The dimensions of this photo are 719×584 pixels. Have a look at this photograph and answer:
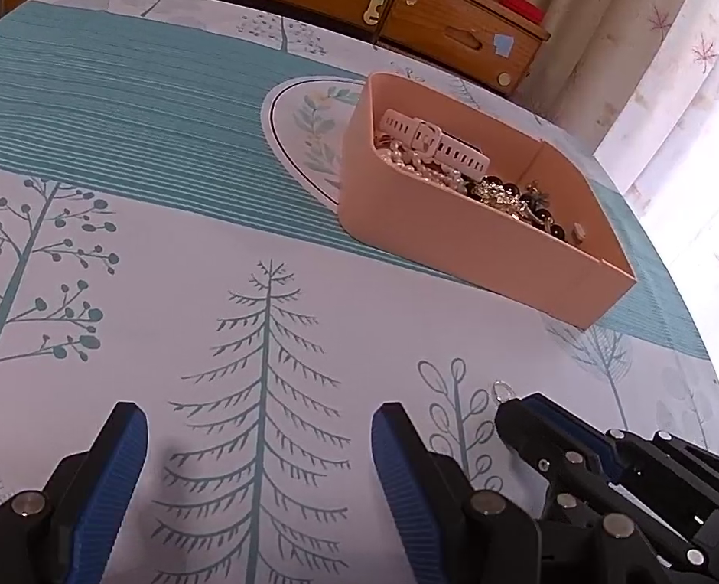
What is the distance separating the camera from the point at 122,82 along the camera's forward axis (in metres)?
0.244

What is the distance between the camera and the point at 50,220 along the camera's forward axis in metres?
0.162

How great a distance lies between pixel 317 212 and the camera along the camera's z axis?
0.233 metres

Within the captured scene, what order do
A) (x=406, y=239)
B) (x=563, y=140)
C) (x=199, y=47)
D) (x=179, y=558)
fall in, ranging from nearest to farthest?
(x=179, y=558), (x=406, y=239), (x=199, y=47), (x=563, y=140)

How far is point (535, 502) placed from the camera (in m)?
0.179

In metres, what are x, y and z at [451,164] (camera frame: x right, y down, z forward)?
(0.056, -0.073, 0.268)

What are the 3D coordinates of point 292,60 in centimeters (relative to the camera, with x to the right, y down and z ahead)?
(-4.8, -18.9, 34.9)

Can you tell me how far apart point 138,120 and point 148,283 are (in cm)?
11.7

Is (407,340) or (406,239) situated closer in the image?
(407,340)

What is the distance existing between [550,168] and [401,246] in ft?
0.560

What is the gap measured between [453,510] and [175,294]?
5.17 inches

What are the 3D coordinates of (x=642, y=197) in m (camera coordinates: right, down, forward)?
(0.438, -0.136, 0.612)

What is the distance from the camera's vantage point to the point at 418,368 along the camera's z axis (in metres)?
0.197

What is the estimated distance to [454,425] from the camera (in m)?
0.187

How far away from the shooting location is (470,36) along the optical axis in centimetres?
84.8

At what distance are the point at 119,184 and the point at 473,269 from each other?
0.592 ft

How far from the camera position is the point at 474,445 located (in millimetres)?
185

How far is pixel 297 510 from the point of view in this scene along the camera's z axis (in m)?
0.138

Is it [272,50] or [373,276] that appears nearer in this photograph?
[373,276]

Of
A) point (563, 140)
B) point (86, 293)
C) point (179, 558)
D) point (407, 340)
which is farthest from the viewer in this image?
point (563, 140)

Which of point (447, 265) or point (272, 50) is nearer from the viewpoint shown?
point (447, 265)

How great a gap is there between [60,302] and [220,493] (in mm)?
89

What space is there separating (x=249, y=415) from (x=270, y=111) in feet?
0.668
